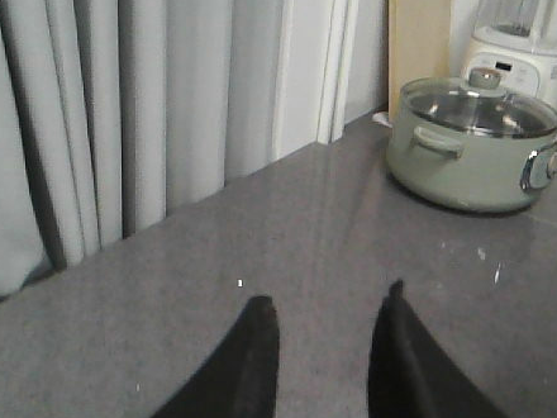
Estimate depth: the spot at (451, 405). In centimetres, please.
roughly 8.5 centimetres
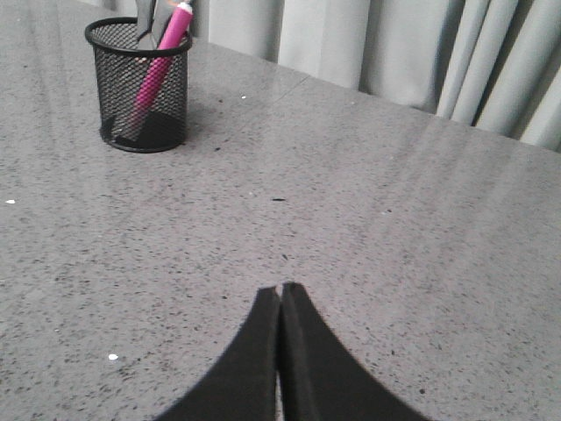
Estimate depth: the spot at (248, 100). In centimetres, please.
roughly 52.9 centimetres
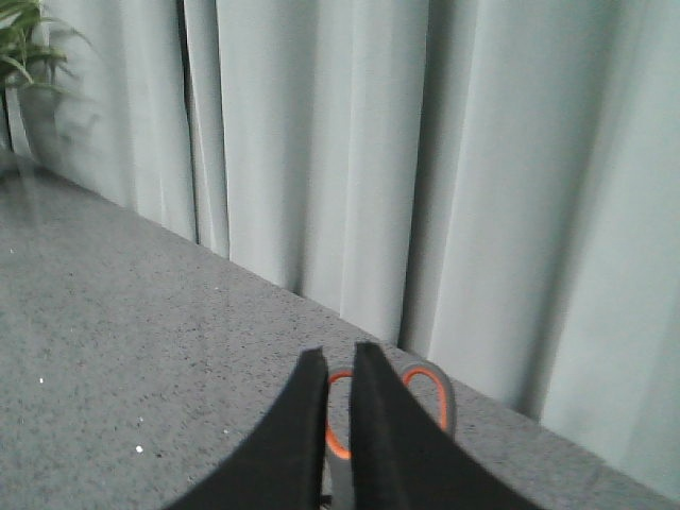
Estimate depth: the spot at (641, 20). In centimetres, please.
roughly 36.1 centimetres
